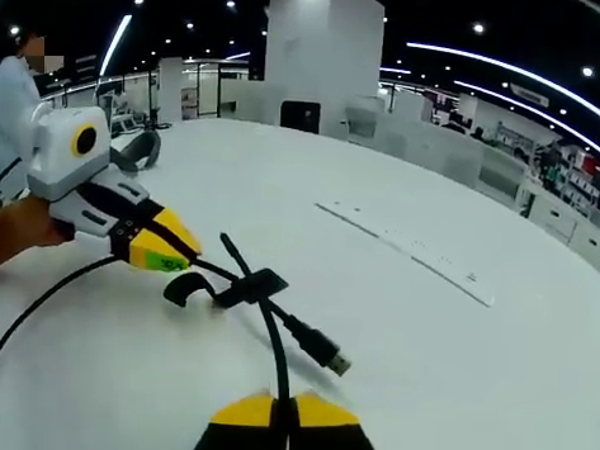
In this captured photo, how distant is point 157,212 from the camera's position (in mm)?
196

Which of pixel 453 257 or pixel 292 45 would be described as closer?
pixel 453 257

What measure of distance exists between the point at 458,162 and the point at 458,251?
66.4cm

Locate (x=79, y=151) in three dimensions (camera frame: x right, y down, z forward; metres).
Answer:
(-0.168, -0.067, 0.151)

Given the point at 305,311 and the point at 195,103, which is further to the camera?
the point at 195,103

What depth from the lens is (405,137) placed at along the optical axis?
937 millimetres

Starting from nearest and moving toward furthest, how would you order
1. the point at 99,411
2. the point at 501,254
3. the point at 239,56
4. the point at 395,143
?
the point at 99,411 < the point at 501,254 < the point at 395,143 < the point at 239,56

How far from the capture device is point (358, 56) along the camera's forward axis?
2.57 metres

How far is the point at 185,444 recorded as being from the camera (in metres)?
0.10

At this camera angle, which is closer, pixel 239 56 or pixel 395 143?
pixel 395 143

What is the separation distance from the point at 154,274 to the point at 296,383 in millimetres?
172

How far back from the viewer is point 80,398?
0.339ft

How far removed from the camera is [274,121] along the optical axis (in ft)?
9.84

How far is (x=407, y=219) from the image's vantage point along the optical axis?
40.7cm

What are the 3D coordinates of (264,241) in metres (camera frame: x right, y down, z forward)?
(-0.040, 0.019, 0.303)

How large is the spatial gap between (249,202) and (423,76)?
638.3cm

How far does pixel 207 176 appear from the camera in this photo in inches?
19.75

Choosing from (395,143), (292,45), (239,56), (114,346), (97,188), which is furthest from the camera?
(239,56)

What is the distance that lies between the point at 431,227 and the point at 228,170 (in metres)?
0.41

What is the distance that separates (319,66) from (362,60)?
0.62 meters

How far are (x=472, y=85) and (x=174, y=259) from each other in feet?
21.57

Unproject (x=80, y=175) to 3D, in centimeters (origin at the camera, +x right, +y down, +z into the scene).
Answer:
(-17.8, -5.0, 16.4)

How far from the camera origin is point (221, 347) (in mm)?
169
